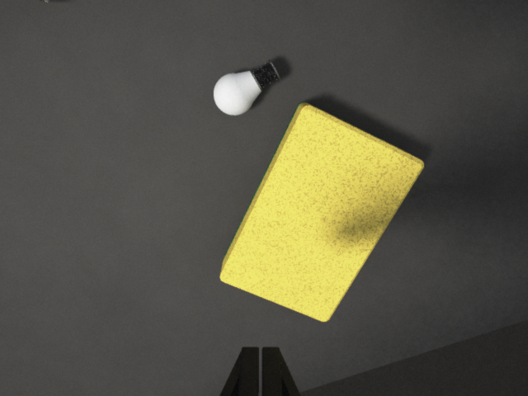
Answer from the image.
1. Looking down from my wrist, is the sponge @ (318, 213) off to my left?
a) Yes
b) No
b
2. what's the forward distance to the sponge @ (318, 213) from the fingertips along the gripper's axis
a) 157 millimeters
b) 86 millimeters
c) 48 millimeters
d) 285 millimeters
b
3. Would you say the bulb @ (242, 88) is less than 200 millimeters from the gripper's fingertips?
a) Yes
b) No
a
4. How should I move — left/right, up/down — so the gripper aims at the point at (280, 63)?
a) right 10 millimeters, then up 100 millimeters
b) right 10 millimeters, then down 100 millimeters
a
